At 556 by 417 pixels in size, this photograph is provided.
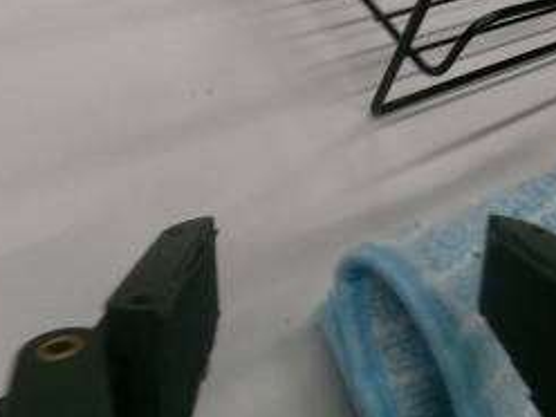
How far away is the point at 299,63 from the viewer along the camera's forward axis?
0.204 metres

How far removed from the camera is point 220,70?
0.195m

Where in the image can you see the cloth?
[539, 214]

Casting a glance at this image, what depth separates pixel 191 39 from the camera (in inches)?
7.93

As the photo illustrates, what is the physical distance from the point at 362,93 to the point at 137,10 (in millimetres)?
98

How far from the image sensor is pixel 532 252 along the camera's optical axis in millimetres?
82

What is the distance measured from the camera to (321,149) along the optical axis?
0.603ft

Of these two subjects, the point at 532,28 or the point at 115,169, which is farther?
the point at 532,28

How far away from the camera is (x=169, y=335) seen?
0.068 meters

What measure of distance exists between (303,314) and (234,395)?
32 millimetres

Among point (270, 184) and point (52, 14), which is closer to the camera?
point (270, 184)

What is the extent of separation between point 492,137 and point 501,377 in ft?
0.411

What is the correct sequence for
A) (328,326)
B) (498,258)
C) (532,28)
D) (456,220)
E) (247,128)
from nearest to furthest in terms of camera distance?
1. (498,258)
2. (328,326)
3. (456,220)
4. (247,128)
5. (532,28)

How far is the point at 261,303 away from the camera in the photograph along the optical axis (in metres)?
0.149

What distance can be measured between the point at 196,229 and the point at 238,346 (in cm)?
6.0

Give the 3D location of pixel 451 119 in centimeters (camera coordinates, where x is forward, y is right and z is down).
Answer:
(20.3, 7.3, -3.7)

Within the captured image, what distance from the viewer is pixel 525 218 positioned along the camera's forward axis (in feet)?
0.497

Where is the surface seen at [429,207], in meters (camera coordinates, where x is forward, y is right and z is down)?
(0.178, 0.056, 0.000)
